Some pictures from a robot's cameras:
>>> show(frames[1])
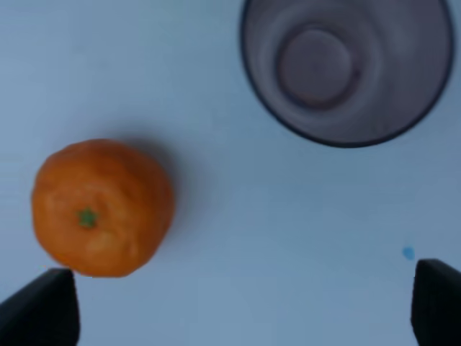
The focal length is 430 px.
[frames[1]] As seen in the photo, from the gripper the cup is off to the right.
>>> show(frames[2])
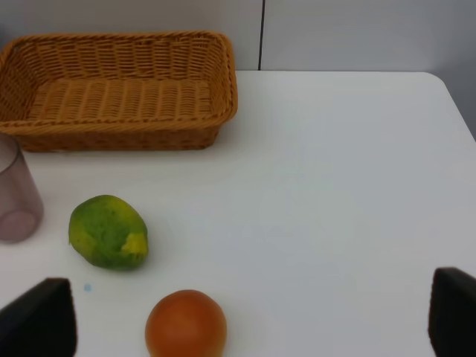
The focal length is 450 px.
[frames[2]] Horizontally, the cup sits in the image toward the left.
